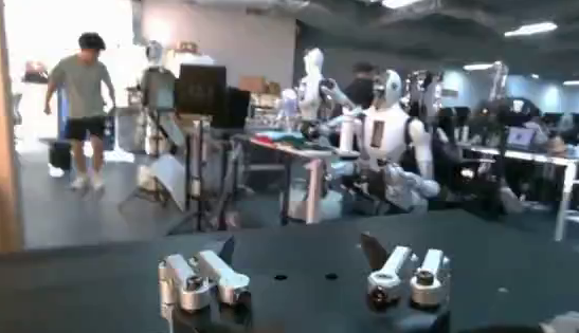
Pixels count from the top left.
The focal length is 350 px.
1. Camera-wise, the spot at pixel (272, 84) or the spot at pixel (420, 79), which is closer?
1: the spot at pixel (420, 79)
2: the spot at pixel (272, 84)
1
2. What's the camera depth reading for the spot at pixel (108, 195)?
1: 3.73 meters
2: 1.73 meters
1
3. I need to know which is nearer the camera, the spot at pixel (430, 84) or the spot at pixel (24, 17).
1: the spot at pixel (430, 84)
2: the spot at pixel (24, 17)
1
